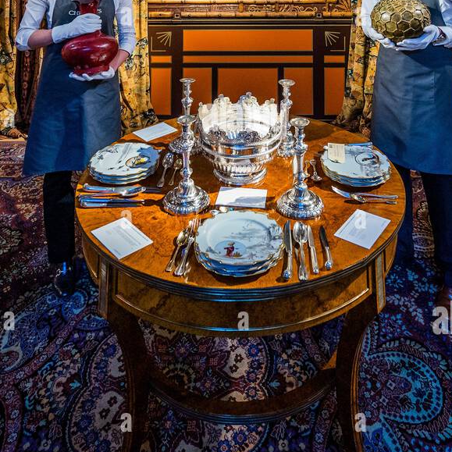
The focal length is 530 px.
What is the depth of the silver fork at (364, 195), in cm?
173.7
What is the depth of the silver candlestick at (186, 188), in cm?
171.2
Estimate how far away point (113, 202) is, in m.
1.730
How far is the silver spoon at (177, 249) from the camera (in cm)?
148.8
